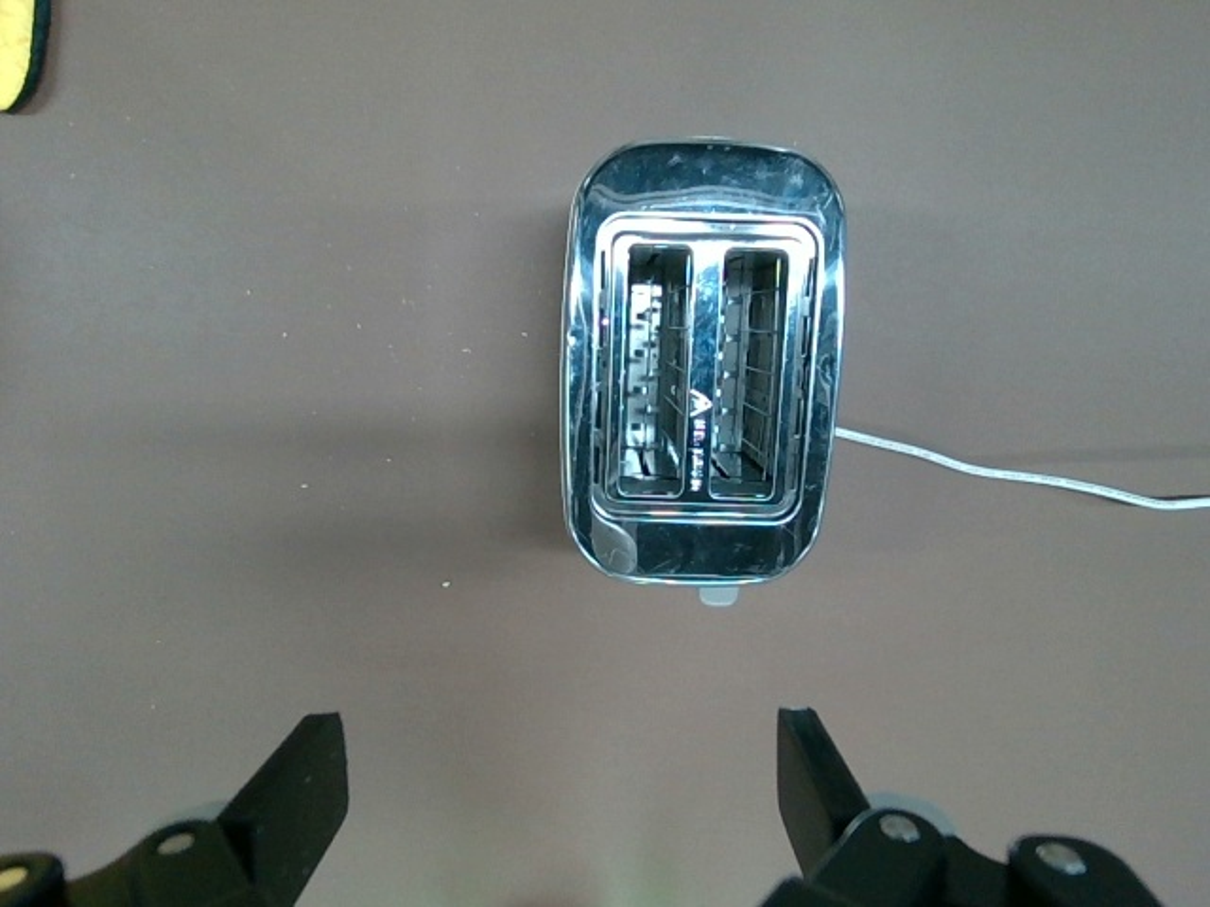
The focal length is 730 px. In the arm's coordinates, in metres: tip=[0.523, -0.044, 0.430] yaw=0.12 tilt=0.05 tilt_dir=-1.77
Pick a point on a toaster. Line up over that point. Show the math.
Toaster: pixel (700, 378)
Going straight down, the gripper lands at: (593, 486)
Error right in the picture ≈ 0.061 m
Error up in the picture ≈ 0.060 m
Picture right, in the arm's axes = (cos(yaw), sin(yaw)) = (cos(0.12), sin(0.12)) = (0.993, 0.120)
Picture up, in the arm's axes = (-sin(yaw), cos(yaw)) = (-0.120, 0.993)
Move = error right × picture right + error up × picture up = 0.061 × (0.993, 0.120) + 0.060 × (-0.120, 0.993) = (0.053, 0.067) m
Goal = tip + move = (0.523, -0.044) + (0.053, 0.067) = (0.576, 0.023) m
Length of the move = √(0.053² + 0.067²) = 0.085 m
Lined up to begin with (within 0.02 m)? 0.085 ≥ 0.02, so no
